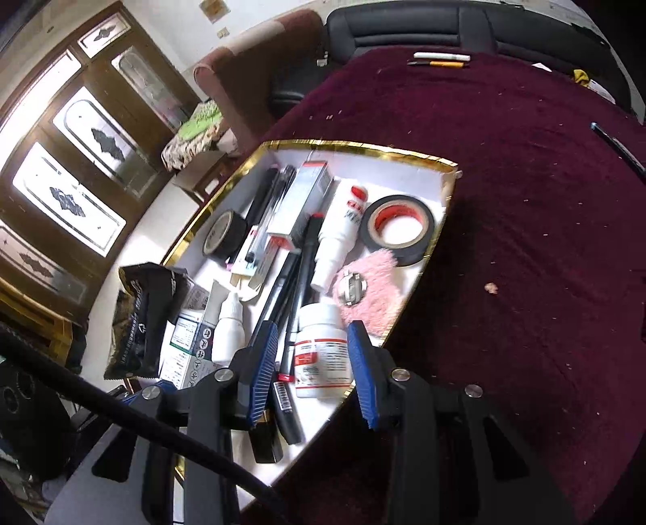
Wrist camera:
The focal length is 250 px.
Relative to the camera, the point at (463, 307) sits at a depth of 148 mm.
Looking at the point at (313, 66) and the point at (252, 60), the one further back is the point at (313, 66).
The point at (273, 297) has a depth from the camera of 179 mm.
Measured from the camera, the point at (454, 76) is 283 mm away.
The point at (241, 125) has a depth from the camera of 1070 mm.
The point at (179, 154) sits 1621 mm from the camera.
